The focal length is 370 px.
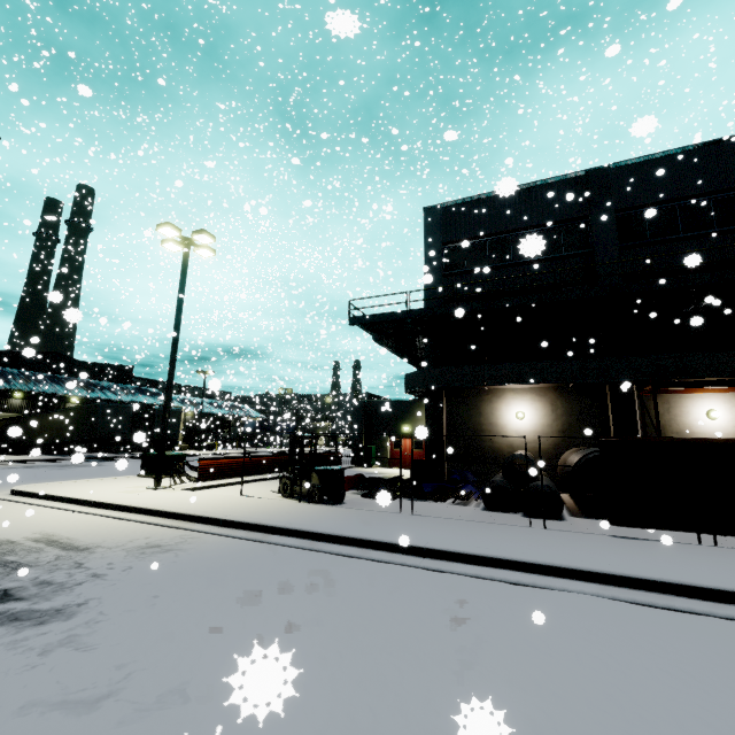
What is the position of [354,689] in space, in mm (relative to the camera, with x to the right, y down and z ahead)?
(-118, 2885, 3291)

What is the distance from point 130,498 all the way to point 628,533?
1377cm

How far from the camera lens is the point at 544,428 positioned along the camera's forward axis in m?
16.6

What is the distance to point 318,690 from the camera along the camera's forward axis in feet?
10.8

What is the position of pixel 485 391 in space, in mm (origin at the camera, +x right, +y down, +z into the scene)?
(5746, 1149, 17938)

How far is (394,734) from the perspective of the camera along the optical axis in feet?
9.20

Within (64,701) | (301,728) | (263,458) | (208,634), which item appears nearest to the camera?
(301,728)

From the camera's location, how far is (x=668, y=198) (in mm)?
16297

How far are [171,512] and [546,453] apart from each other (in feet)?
48.4

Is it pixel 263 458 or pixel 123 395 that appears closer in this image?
pixel 263 458

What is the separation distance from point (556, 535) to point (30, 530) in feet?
38.8

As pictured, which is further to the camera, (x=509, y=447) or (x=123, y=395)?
(x=123, y=395)

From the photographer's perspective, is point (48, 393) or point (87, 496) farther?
point (48, 393)

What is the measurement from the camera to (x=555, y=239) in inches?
711

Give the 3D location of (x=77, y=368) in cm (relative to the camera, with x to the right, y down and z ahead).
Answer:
(-3277, 6, 4153)

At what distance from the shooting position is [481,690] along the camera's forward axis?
333 centimetres

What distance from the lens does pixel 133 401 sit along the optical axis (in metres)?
41.1

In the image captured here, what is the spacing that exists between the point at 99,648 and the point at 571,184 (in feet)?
74.2

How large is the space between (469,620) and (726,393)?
16134 millimetres

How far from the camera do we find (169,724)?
2854 mm

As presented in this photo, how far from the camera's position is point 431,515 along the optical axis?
1055 cm

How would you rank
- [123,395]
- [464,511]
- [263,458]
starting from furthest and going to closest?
1. [123,395]
2. [263,458]
3. [464,511]

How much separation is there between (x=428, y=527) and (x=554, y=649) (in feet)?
14.6
